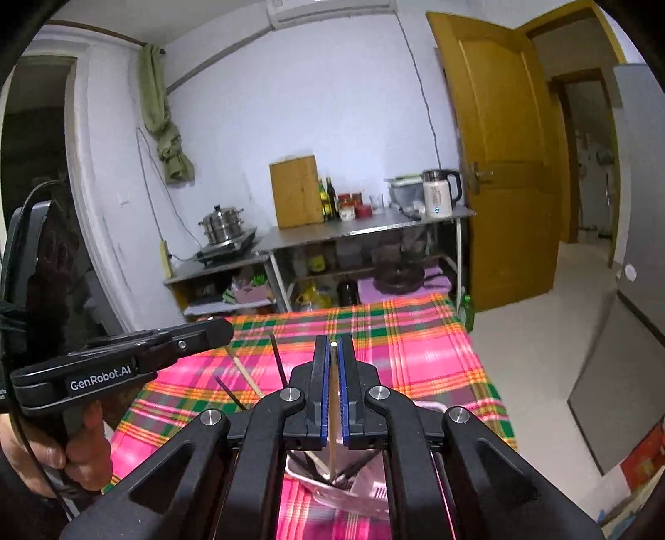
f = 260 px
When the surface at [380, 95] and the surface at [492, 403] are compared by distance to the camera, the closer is the surface at [492, 403].
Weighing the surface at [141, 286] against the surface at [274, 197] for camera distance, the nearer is the surface at [141, 286].
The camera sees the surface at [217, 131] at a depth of 142.5 cm.
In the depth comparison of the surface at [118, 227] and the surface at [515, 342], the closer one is the surface at [118, 227].
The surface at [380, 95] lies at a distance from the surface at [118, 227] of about 174.0 cm.
